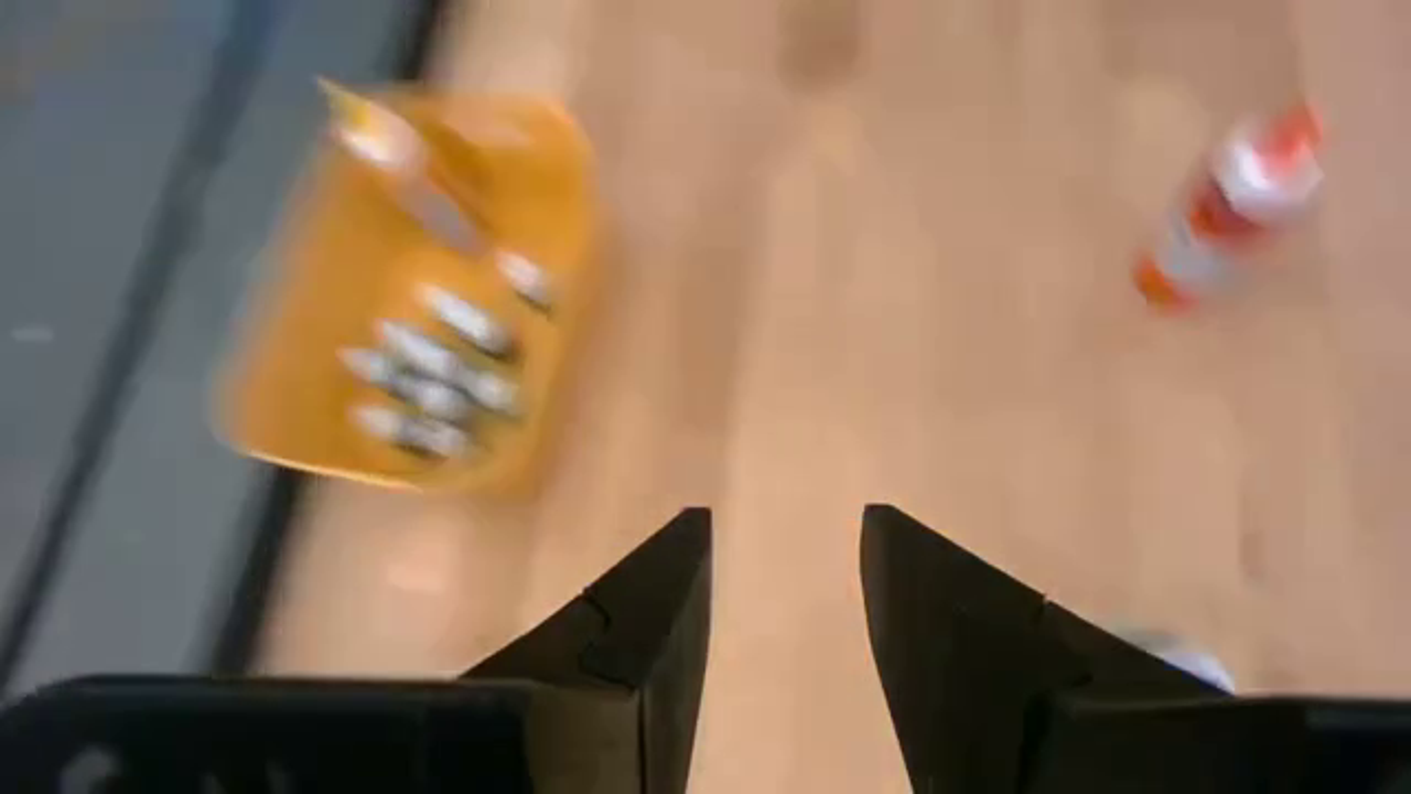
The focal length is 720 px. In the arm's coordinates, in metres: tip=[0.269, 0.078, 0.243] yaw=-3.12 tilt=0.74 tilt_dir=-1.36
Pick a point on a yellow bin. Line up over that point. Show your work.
Yellow bin: pixel (356, 252)
Going straight down, the gripper lands at: (826, 634)
Gap right in the image ≈ -0.247 m
Gap up in the image ≈ 0.203 m
Image right, in the arm's axes = (cos(yaw), sin(yaw)) = (cos(-3.12), sin(-3.12)) = (-1.000, -0.022)
Image up, in the arm's axes = (-sin(yaw), cos(yaw)) = (0.022, -1.000)
Move = gap right * image right + gap up * image up = -0.247 * (-1.000, -0.022) + 0.203 * (0.022, -1.000) = (0.251, -0.198) m
Goal = tip + move = (0.269, 0.078) + (0.251, -0.198) = (0.520, -0.120) m
Distance to move = sqrt(0.251^2 + (-0.198)^2) = 0.320 m
Already lined up (within 0.02 m)? 0.320 >= 0.02, so no
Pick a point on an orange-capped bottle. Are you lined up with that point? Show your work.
Orange-capped bottle: pixel (1262, 179)
Going straight down, the gripper lands at: (826, 634)
Gap right in the image ≈ 0.178 m
Gap up in the image ≈ 0.156 m
Image right, in the arm's axes = (cos(yaw), sin(yaw)) = (cos(-3.12), sin(-3.12)) = (-1.000, -0.022)
Image up, in the arm's axes = (-sin(yaw), cos(yaw)) = (0.022, -1.000)
Move = gap right * image right + gap up * image up = 0.178 * (-1.000, -0.022) + 0.156 * (0.022, -1.000) = (-0.175, -0.160) m
Goal = tip + move = (0.269, 0.078) + (-0.175, -0.160) = (0.094, -0.082) m
Distance to move = sqrt((-0.175)^2 + (-0.160)^2) = 0.237 m
Lined up (within 0.02 m)? 0.237 >= 0.02, so no
